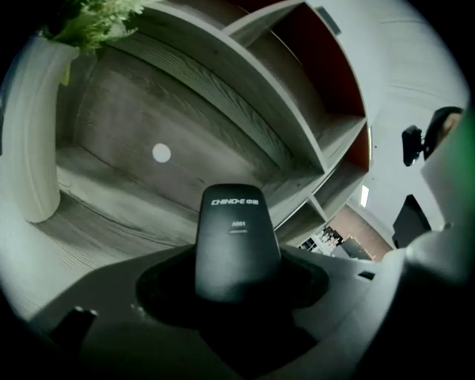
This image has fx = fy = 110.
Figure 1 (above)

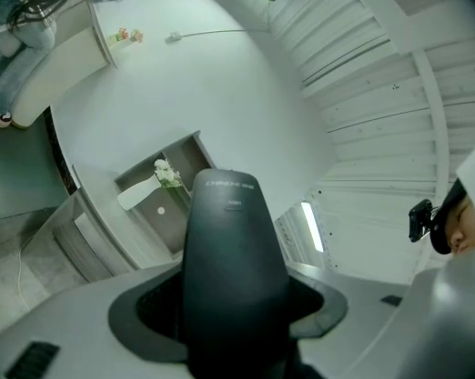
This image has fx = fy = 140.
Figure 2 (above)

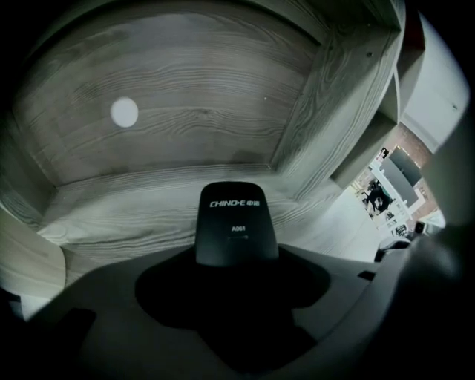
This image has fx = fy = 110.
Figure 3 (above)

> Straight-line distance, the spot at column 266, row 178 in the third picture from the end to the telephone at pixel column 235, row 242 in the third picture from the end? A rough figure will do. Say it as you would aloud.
Thirty centimetres.
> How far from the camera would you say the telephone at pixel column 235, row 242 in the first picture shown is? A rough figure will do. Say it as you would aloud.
Seven centimetres.
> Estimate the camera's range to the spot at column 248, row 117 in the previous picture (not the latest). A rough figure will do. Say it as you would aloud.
One hundred eleven centimetres.
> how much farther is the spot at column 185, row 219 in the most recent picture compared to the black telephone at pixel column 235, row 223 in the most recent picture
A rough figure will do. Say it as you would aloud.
Six centimetres.
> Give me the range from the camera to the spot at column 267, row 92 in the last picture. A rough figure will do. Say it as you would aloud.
Fifteen centimetres.
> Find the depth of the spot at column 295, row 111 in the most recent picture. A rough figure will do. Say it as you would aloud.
Eighteen centimetres.
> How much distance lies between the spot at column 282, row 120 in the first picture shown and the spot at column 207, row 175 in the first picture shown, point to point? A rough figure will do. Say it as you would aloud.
Twenty-three centimetres.
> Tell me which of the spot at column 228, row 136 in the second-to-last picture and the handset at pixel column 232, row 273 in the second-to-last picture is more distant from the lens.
The spot at column 228, row 136 in the second-to-last picture.
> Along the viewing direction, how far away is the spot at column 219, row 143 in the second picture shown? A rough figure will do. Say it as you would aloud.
One hundred two centimetres.
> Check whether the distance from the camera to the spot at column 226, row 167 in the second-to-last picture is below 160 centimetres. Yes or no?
Yes.
